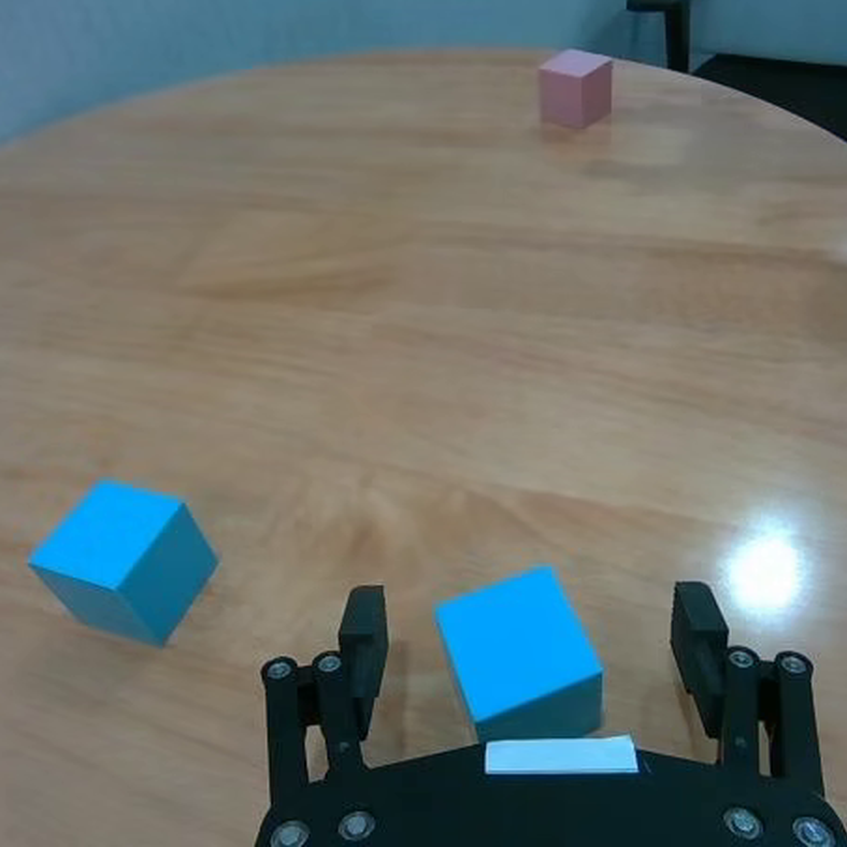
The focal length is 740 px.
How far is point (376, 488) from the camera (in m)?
0.239
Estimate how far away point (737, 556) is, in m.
0.208
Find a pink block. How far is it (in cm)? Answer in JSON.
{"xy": [576, 79], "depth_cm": 39.3}
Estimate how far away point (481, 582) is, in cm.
21.0
